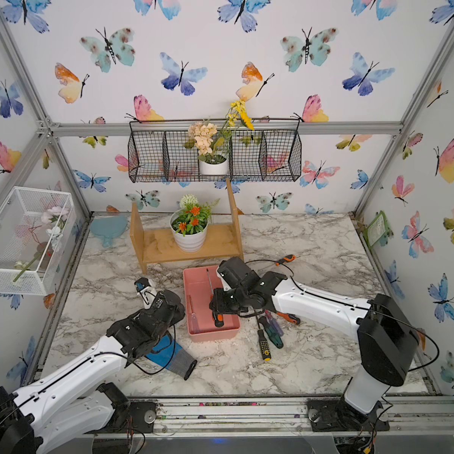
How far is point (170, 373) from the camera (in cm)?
82.4
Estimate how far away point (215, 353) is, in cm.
86.5
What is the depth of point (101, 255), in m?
1.094
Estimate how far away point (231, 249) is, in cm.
102.2
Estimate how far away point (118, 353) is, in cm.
53.3
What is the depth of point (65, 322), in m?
0.928
